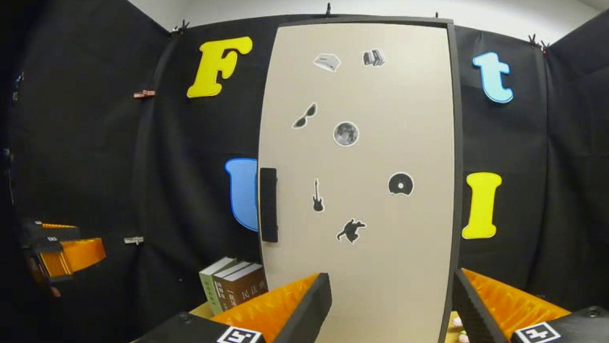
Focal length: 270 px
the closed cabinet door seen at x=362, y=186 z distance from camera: 45.1 centimeters
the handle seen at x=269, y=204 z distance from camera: 47.9 centimeters
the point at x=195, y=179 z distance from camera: 101.2 centimeters
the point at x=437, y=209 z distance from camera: 40.5 centimeters
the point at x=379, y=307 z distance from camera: 43.4 centimeters
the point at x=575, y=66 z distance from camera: 45.8 centimeters
